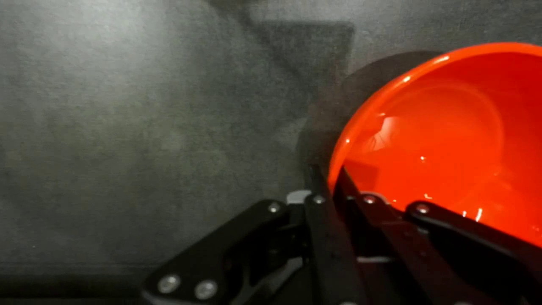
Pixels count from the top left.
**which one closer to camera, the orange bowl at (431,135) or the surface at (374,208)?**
surface at (374,208)

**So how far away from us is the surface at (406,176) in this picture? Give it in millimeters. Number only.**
185

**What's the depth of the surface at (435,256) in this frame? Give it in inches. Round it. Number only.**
3

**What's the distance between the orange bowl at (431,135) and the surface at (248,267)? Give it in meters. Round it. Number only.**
0.13

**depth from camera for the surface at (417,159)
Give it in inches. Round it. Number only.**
7

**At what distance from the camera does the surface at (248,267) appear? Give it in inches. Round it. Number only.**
4

